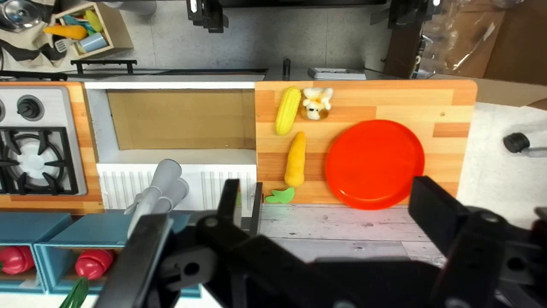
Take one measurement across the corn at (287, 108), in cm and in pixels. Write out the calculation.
True span ≈ 9.0 cm
Opposite edges: (279, 134), (295, 87)
Span in the image = √((295 − 279)² + (134 − 87)²) = 50 px
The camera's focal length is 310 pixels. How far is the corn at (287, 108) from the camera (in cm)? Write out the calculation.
Distance from the camera = focal length × true span / span in the image = 310 × 9.0 / 50 = 55.8 cm
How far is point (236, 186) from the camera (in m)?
0.14
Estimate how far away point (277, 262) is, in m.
0.09
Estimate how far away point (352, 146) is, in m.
0.60
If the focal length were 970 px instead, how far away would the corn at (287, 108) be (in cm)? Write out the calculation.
Distance from the camera = focal length × true span / span in the image = 970 × 9.0 / 50 = 174.6 cm
